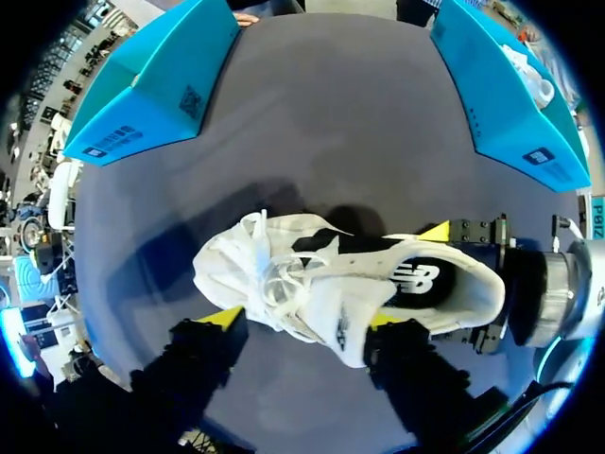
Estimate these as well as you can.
distance from camera to the point at (295, 99)?
(A) 2.8 centimeters
(B) 5.6 centimeters
(C) 11.2 centimeters
(D) 22.5 centimeters
D
Say the depth of the point at (411, 80).
(A) 20.1 centimeters
(B) 4.9 centimeters
(C) 40.6 centimeters
(D) 10.0 centimeters
A
I need to know which is nearer the camera, the black insole located at (424, 282) or the point at (276, 205).
(A) the black insole located at (424, 282)
(B) the point at (276, 205)
A
please estimate depth for the point at (380, 181)
(A) 12.5 centimeters
(B) 35.3 centimeters
(C) 21.0 centimeters
(D) 7.4 centimeters
C
Does the camera see the point at (412, 100) at a greater distance than the point at (419, 251)?
(A) Yes
(B) No
A
What depth does the camera see the point at (327, 102) at?
(A) 40.2 centimeters
(B) 21.9 centimeters
B
How far is the black insole located at (424, 282) to the point at (276, 205)?
(A) 18.0 centimeters
(B) 10.9 centimeters
(C) 6.6 centimeters
A
